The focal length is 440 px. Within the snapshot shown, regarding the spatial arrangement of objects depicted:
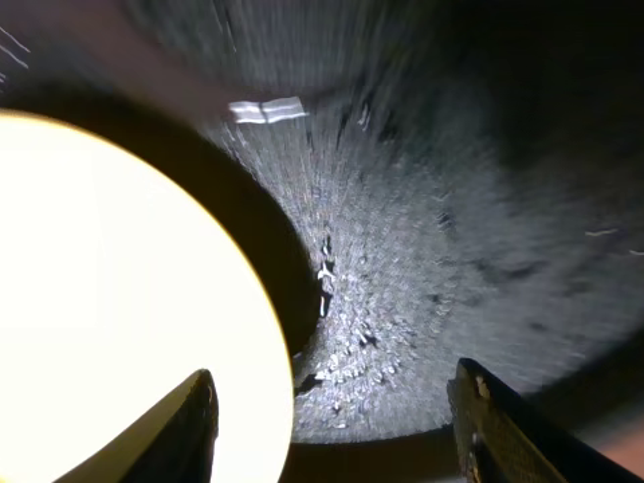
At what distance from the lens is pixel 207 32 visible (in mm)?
130

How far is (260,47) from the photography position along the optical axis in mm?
127

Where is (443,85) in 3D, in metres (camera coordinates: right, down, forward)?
(0.034, -0.044, 0.122)

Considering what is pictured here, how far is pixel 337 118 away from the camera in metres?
0.132

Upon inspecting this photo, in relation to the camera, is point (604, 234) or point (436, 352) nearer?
point (604, 234)

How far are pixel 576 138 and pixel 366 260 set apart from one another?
72 millimetres

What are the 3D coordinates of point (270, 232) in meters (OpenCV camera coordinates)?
(-0.018, -0.003, 0.152)

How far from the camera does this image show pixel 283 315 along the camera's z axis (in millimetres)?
166

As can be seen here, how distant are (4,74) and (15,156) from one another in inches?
1.11

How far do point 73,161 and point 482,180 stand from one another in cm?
13.5

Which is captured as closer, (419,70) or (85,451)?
(419,70)

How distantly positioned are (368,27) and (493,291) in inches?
3.60

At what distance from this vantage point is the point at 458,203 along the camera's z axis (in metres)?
0.135

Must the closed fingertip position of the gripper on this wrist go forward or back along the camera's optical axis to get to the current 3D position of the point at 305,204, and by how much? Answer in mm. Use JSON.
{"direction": "forward", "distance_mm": 51}

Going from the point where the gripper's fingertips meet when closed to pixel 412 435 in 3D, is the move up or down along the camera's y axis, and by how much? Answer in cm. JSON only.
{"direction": "down", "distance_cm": 4.5}

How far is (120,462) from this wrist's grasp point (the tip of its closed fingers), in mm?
46

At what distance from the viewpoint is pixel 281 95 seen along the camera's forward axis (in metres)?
0.132

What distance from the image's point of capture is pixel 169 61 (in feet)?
0.444

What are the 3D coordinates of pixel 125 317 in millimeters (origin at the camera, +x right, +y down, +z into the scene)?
(-78, 30, 173)

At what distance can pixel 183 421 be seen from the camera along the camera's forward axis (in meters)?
0.074

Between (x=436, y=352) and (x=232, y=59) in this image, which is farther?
(x=436, y=352)

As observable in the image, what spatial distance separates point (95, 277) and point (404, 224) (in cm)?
11.9

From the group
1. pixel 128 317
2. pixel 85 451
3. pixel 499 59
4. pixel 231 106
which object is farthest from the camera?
pixel 85 451

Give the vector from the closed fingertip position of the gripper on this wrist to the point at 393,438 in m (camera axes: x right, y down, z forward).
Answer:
(0.030, 0.047, 0.084)

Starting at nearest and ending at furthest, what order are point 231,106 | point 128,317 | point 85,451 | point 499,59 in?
point 499,59 < point 231,106 < point 128,317 < point 85,451

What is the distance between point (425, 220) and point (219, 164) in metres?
0.071

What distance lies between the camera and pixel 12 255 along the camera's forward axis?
17.2cm
